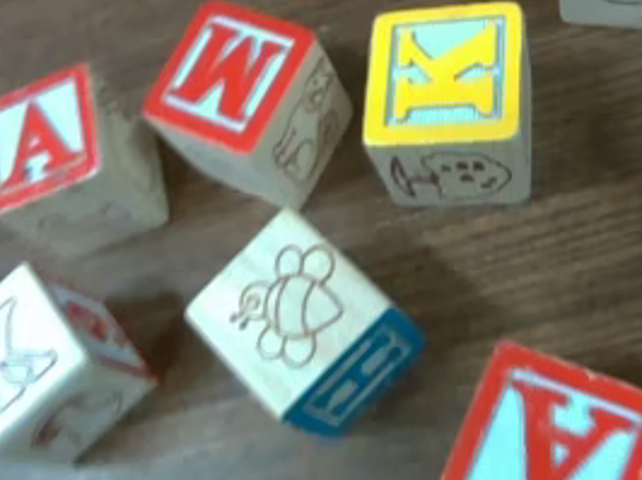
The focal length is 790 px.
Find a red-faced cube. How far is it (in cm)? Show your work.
Pixel: (244, 102)
Edge pixels: (172, 56), (336, 143)
Span in the image = √((336 - 172)² + (143 - 56)²) = 186 px
Actual span ≈ 4.1 cm
Depth = focal length · actual span / span in the image = 790 · 4.1 / 186 = 17.4 cm
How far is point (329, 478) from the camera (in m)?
0.167
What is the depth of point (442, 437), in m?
0.163
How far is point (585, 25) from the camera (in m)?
0.179
